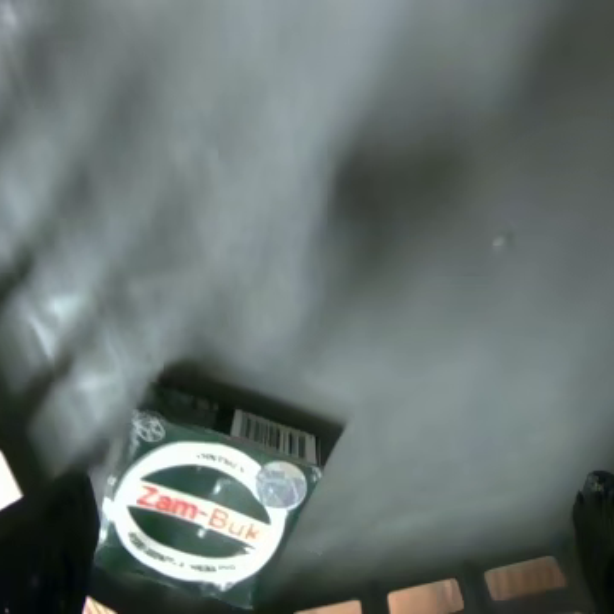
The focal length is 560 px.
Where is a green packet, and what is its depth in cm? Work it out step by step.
Position in the image: (208, 493)
Opposite edges: (106, 491), (283, 543)
Apparent span = √((283 − 106)² + (543 − 491)²) = 184 px
Actual span ≈ 6.0 cm
Distance from the camera = focal length × actual span ÷ apparent span = 560 × 6.0 ÷ 184 = 18.3 cm
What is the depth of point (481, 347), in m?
0.191
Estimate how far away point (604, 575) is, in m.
0.082
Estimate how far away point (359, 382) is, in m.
0.194
